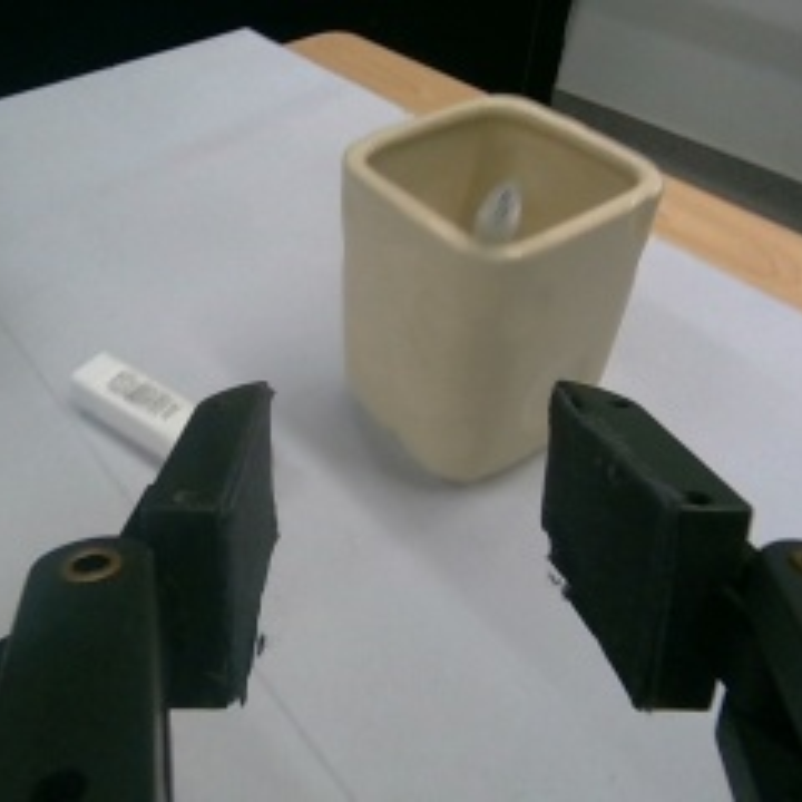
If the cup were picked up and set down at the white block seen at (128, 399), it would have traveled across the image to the left.
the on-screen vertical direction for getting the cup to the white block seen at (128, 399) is down
